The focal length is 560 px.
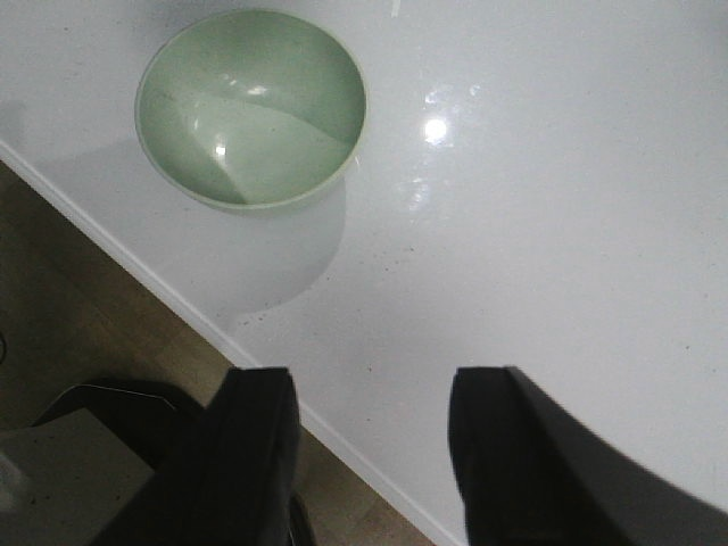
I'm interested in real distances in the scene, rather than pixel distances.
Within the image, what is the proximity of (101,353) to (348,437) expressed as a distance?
1015 mm

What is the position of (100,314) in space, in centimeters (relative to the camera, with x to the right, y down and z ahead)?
(-55.7, 11.7, 121.1)

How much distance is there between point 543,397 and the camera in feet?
0.318

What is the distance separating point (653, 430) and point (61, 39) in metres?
0.475

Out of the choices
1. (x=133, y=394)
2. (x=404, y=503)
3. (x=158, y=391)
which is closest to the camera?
(x=404, y=503)

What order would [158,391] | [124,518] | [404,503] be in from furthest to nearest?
[158,391] > [404,503] > [124,518]

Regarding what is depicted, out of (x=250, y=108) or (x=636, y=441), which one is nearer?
(x=636, y=441)

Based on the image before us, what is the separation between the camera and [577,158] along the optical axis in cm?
39.5

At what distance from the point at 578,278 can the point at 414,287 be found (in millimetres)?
108

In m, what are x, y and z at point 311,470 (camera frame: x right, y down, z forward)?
(-0.094, 0.403, 1.078)

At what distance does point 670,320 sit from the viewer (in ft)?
1.182

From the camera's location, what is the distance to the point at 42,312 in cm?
120.9

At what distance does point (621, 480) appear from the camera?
7.5 centimetres

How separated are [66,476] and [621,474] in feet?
2.721

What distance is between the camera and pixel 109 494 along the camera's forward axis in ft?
2.562

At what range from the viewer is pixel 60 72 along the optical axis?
399 mm

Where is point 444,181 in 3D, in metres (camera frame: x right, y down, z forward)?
(0.058, -0.054, 0.385)

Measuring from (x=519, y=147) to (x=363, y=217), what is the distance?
0.123 meters

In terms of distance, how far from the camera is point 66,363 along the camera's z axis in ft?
3.866

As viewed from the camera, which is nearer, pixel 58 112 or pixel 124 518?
pixel 124 518

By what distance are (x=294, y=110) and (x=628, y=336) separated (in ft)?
0.869

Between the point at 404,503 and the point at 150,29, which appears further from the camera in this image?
the point at 150,29

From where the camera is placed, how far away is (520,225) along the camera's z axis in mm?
377
